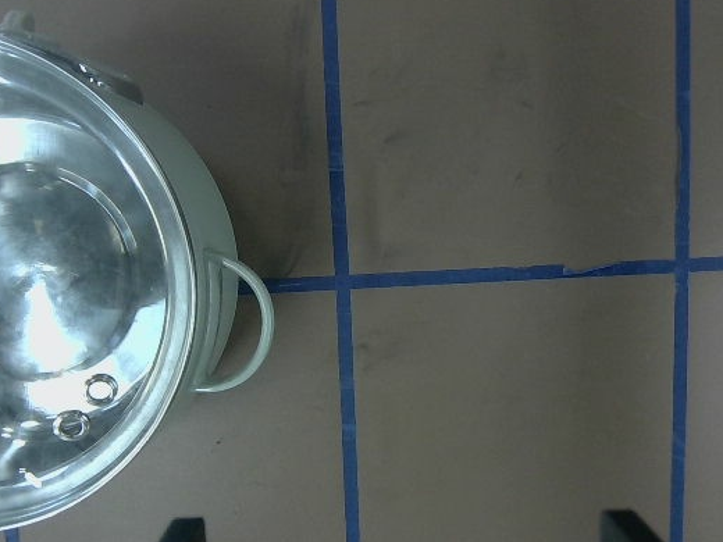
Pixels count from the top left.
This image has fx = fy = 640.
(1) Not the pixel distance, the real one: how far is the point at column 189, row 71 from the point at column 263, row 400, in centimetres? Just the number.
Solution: 22.6
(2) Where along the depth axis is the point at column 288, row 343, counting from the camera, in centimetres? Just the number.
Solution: 44.0
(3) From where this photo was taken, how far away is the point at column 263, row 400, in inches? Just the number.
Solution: 17.4
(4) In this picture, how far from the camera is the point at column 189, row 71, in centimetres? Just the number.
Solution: 42.3
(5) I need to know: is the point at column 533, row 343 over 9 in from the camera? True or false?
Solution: true
